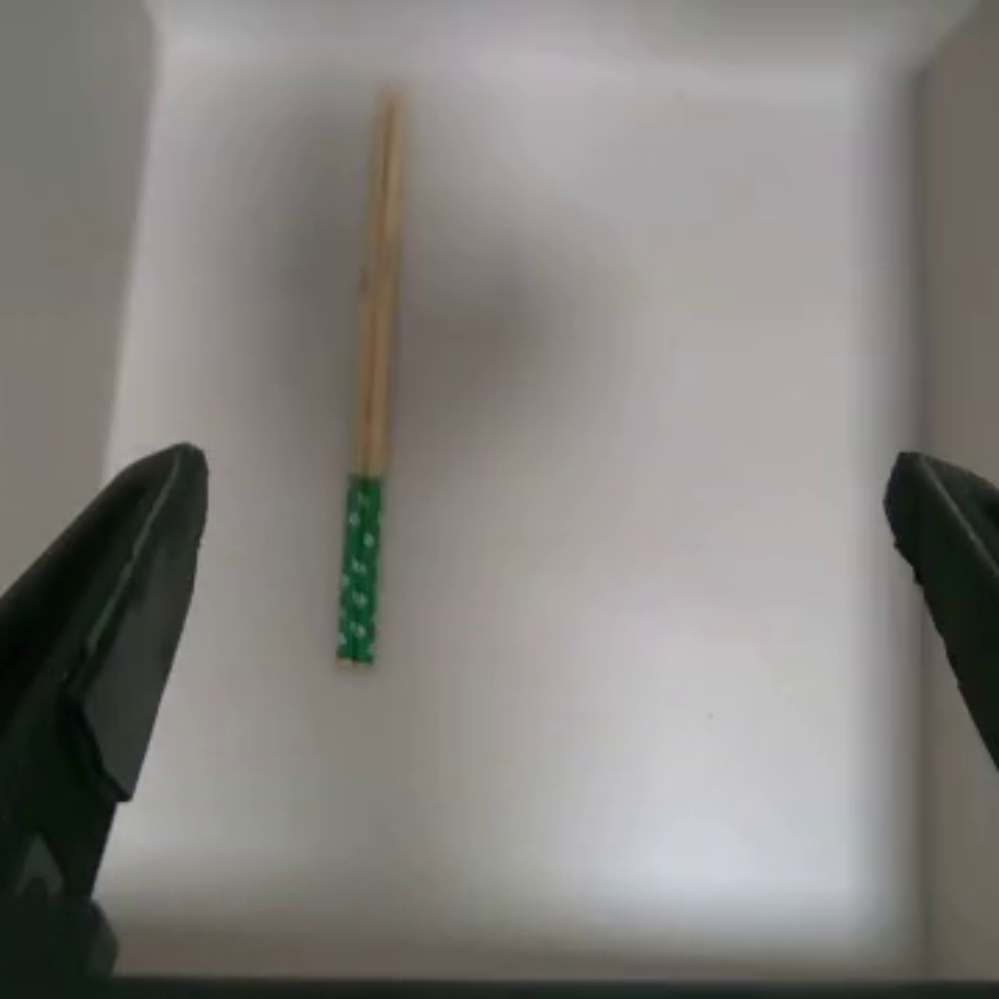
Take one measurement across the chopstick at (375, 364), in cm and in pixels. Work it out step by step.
Real size ~ 23.4 cm
Edges: (355, 667), (394, 91)
Size in pixels = sqrt((394 - 355)**2 + (667 - 91)**2) = 577 px
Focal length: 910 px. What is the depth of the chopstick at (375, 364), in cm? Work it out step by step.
Depth = focal length * real size / size in pixels = 910 * 23.4 / 577 = 36.9 cm
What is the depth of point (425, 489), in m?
0.364
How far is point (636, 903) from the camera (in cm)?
34.9
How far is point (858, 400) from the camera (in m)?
0.360
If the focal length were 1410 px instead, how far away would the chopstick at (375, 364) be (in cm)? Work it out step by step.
Depth = focal length * real size / size in pixels = 1410 * 23.4 / 577 = 57.2 cm
